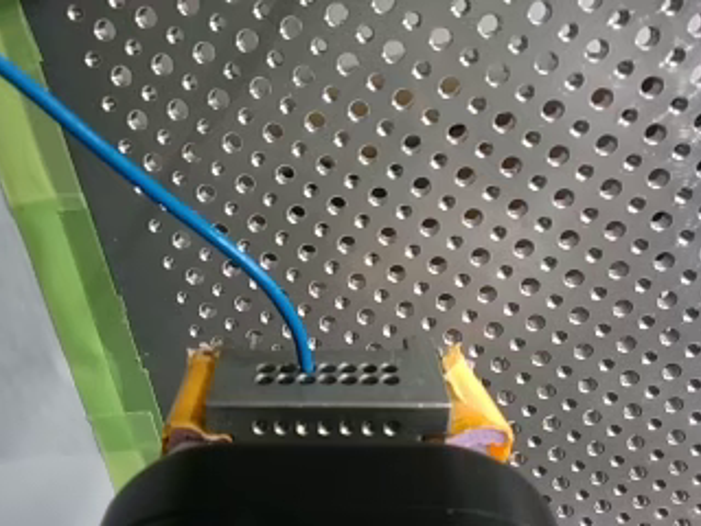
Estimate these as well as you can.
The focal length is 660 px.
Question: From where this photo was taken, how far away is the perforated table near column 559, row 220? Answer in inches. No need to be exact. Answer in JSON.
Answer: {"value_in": 12}

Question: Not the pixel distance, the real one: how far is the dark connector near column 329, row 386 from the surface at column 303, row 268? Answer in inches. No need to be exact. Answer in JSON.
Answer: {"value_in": 9}

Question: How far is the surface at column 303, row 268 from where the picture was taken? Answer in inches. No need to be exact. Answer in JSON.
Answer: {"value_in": 13}

